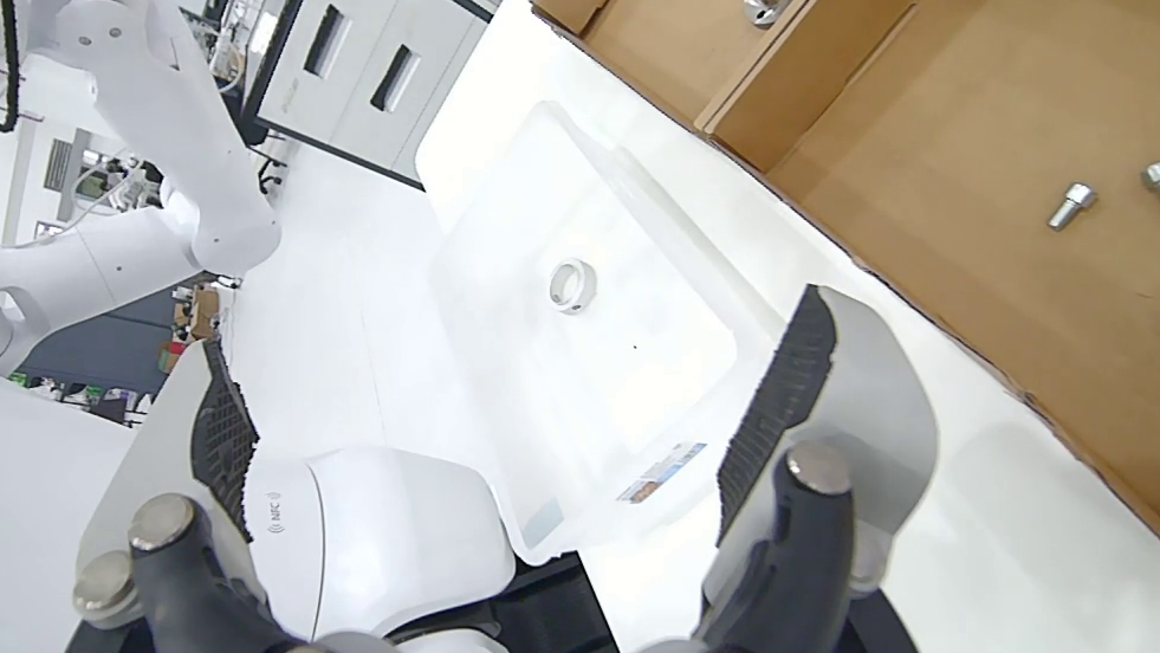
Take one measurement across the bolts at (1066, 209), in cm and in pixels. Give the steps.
Actual span ≈ 2.4 cm
Opposite edges: (1049, 227), (1090, 186)
Apparent span = sqrt((1090 - 1049)^2 + (227 - 186)^2) = 58 px
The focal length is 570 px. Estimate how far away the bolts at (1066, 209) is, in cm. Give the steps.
Distance = focal length * actual span / apparent span = 570 * 2.4 / 58 = 23.6 cm
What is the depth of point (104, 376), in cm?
436.9
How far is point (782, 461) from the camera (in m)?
0.07
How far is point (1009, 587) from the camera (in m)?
0.23
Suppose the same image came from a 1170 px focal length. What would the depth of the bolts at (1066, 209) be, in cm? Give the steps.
Distance = focal length * actual span / apparent span = 1170 * 2.4 / 58 = 48.4 cm
